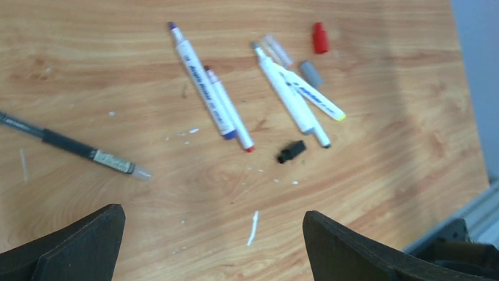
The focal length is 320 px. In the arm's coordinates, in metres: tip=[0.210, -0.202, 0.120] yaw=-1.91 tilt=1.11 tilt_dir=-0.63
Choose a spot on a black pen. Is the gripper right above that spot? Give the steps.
Black pen: at (50, 137)
Going straight down, the gripper lands at: (141, 220)
Offset right in the picture ≈ -0.070 m
Offset up in the picture ≈ 0.053 m
Picture right, in the arm's axes = (cos(yaw), sin(yaw)) = (cos(-1.91), sin(-1.91)) = (-0.333, -0.943)
Picture up, in the arm's axes = (-sin(yaw), cos(yaw)) = (0.943, -0.333)
Move = offset right × picture right + offset up × picture up = -0.070 × (-0.333, -0.943) + 0.053 × (0.943, -0.333) = (0.073, 0.048) m
Target = tip + move = (0.210, -0.202) + (0.073, 0.048) = (0.283, -0.154) m
Length of the move = √(0.073² + 0.048²) = 0.087 m
Lined up (within 0.02 m)? 0.087 ≥ 0.02, so no
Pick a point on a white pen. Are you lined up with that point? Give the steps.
White pen: at (185, 50)
Going straight down, the gripper lands at: (141, 220)
Offset right in the picture ≈ 0.025 m
Offset up in the picture ≈ 0.143 m
Picture right, in the arm's axes = (cos(yaw), sin(yaw)) = (cos(-1.91), sin(-1.91)) = (-0.333, -0.943)
Picture up, in the arm's axes = (-sin(yaw), cos(yaw)) = (0.943, -0.333)
Move = offset right × picture right + offset up × picture up = 0.025 × (-0.333, -0.943) + 0.143 × (0.943, -0.333) = (0.127, -0.071) m
Target = tip + move = (0.210, -0.202) + (0.127, -0.071) = (0.337, -0.273) m
Length of the move = √(0.127² + (-0.071)²) = 0.145 m
Lined up (within 0.02 m)? 0.145 ≥ 0.02, so no
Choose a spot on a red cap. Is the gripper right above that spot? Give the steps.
Red cap: at (320, 36)
Going straight down, the gripper lands at: (141, 220)
Offset right in the picture ≈ 0.188 m
Offset up in the picture ≈ 0.212 m
Picture right, in the arm's axes = (cos(yaw), sin(yaw)) = (cos(-1.91), sin(-1.91)) = (-0.333, -0.943)
Picture up, in the arm's axes = (-sin(yaw), cos(yaw)) = (0.943, -0.333)
Move = offset right × picture right + offset up × picture up = 0.188 × (-0.333, -0.943) + 0.212 × (0.943, -0.333) = (0.137, -0.248) m
Target = tip + move = (0.210, -0.202) + (0.137, -0.248) = (0.347, -0.450) m
Length of the move = √(0.137² + (-0.248)²) = 0.283 m
Lined up (within 0.02 m)? 0.283 ≥ 0.02, so no
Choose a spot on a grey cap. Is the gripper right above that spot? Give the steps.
Grey cap: at (313, 79)
Going straight down, the gripper lands at: (141, 220)
Offset right in the picture ≈ 0.180 m
Offset up in the picture ≈ 0.159 m
Picture right, in the arm's axes = (cos(yaw), sin(yaw)) = (cos(-1.91), sin(-1.91)) = (-0.333, -0.943)
Picture up, in the arm's axes = (-sin(yaw), cos(yaw)) = (0.943, -0.333)
Move = offset right × picture right + offset up × picture up = 0.180 × (-0.333, -0.943) + 0.159 × (0.943, -0.333) = (0.090, -0.223) m
Target = tip + move = (0.210, -0.202) + (0.090, -0.223) = (0.300, -0.425) m
Length of the move = √(0.090² + (-0.223)²) = 0.240 m
Lined up (within 0.02 m)? 0.240 ≥ 0.02, so no
